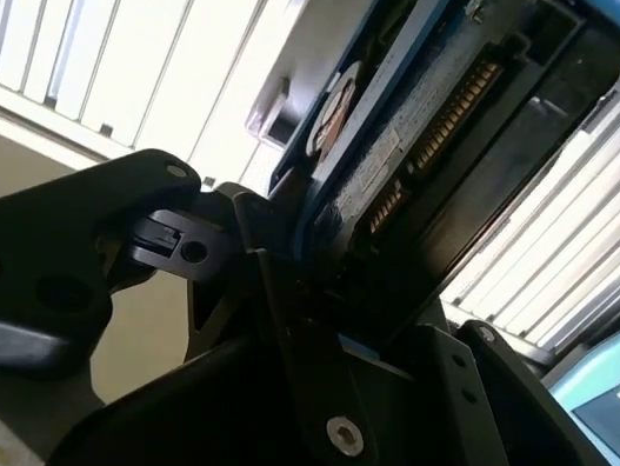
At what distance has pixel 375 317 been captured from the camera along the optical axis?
0.330 ft

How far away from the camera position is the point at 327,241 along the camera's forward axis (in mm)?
109

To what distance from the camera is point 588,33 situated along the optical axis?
2.93 inches

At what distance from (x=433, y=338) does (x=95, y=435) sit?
0.217ft

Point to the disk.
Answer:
[410,152]

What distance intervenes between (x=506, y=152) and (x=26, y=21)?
1.078 ft

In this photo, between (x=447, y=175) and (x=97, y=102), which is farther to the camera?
(x=97, y=102)

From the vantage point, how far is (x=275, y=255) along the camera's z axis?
3.76 inches

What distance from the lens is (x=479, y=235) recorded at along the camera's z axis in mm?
89

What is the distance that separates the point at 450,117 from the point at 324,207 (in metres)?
0.043

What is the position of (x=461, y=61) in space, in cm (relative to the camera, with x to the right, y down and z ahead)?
(2.9, -3.3, 8.8)

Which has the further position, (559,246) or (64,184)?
(559,246)

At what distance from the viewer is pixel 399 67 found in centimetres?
11.0

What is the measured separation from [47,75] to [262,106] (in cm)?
14.7

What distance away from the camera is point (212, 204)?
113 mm

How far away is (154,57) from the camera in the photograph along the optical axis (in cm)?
30.9

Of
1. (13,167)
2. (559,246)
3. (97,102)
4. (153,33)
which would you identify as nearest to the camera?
(153,33)

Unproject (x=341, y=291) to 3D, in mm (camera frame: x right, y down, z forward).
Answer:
(7, 13, 101)
